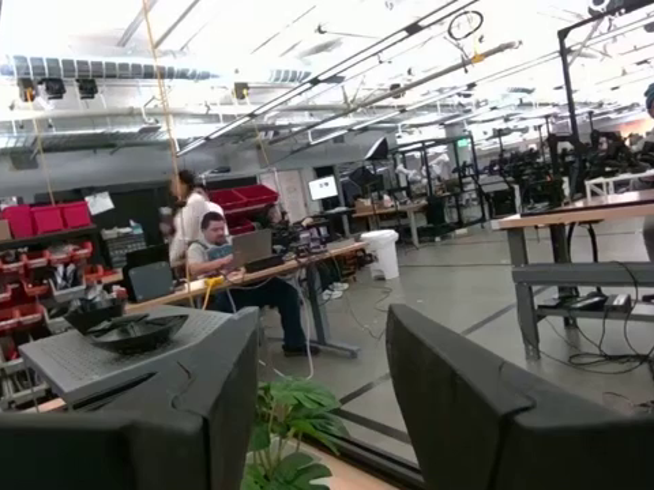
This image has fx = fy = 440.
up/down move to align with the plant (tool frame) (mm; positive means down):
190
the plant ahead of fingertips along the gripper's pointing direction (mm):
198
